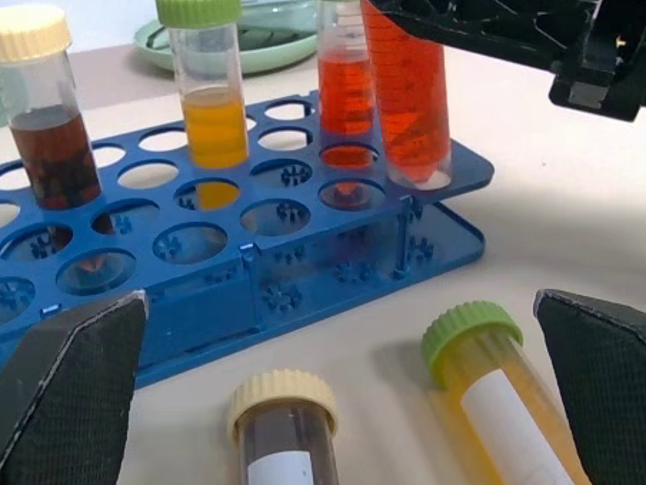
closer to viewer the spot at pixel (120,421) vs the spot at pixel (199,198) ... The spot at pixel (120,421)
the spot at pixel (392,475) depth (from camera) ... 176 millimetres
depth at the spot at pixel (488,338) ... 189 millimetres
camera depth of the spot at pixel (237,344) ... 223 millimetres
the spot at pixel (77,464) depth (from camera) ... 68 millimetres
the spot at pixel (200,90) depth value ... 240 millimetres
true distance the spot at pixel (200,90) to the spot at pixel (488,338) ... 151 millimetres
